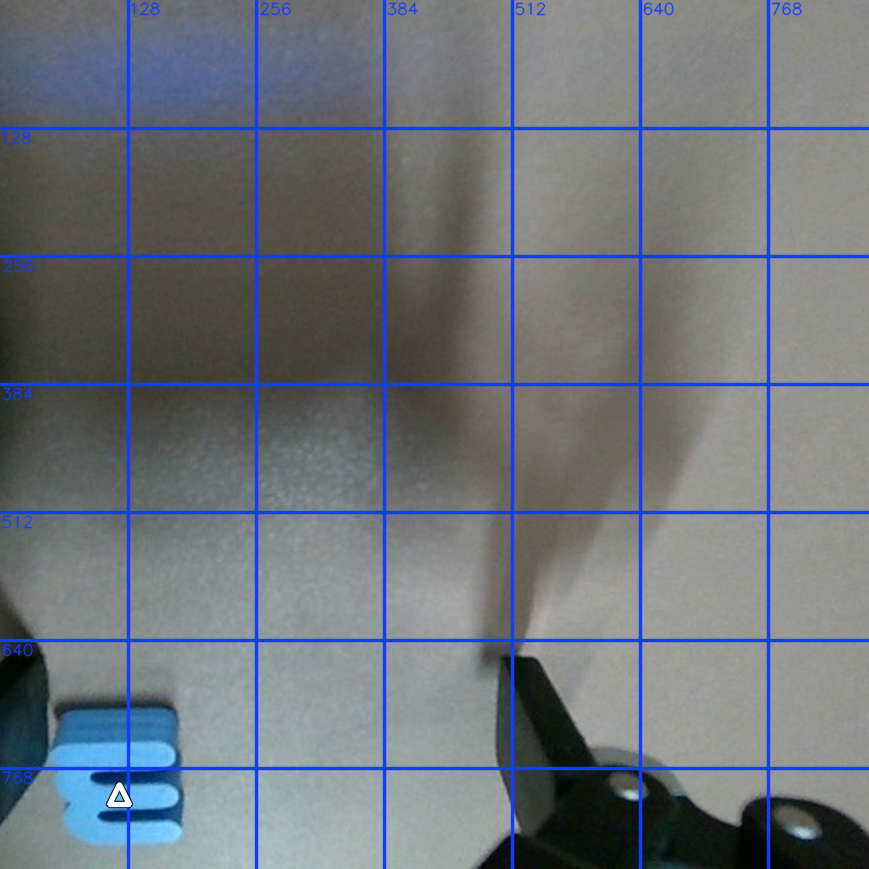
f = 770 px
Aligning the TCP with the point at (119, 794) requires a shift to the left.
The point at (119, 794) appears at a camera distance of 15 centimeters.
